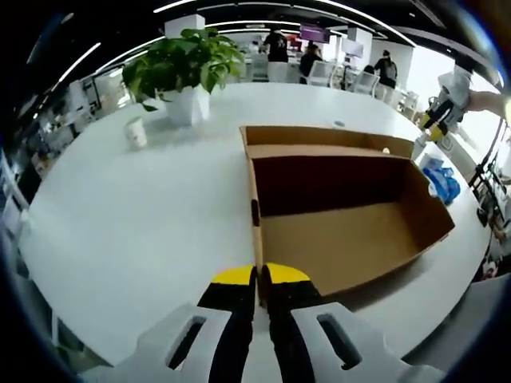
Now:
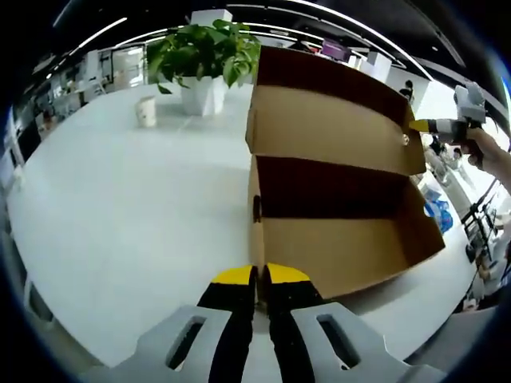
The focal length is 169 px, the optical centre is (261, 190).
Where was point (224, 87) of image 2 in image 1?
[206, 93]
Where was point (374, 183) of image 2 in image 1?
[370, 161]
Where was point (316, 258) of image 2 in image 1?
[322, 248]
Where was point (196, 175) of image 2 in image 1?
[193, 185]
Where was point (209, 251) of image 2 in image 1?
[216, 258]
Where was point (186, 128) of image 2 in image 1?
[177, 141]
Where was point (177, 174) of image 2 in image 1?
[175, 188]
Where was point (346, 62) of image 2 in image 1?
[327, 43]
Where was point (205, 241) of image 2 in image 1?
[211, 248]
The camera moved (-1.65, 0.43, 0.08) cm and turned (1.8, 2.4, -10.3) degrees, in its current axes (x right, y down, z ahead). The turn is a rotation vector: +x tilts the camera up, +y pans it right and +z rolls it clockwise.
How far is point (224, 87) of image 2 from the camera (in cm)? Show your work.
In image 1: (206, 93)
Lens distortion: too large to triangulate
Depth ~ 44.9 cm
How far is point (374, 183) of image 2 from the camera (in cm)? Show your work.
In image 1: (370, 161)
Lens distortion: too large to triangulate
Depth ~ 21.2 cm
